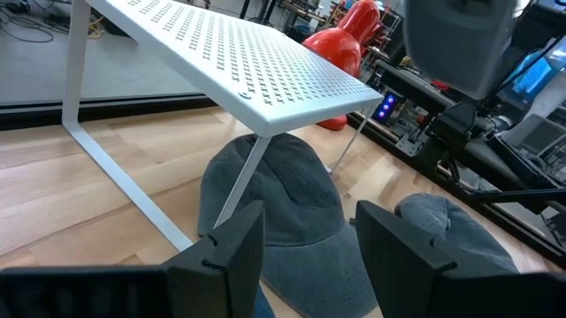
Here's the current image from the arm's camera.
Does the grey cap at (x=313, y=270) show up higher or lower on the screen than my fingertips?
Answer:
Lower
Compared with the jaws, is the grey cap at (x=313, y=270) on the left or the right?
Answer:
Right
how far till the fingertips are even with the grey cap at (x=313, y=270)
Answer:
About 106 millimetres
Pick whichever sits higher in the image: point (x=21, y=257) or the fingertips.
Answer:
The fingertips
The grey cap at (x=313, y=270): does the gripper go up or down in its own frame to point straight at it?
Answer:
Down
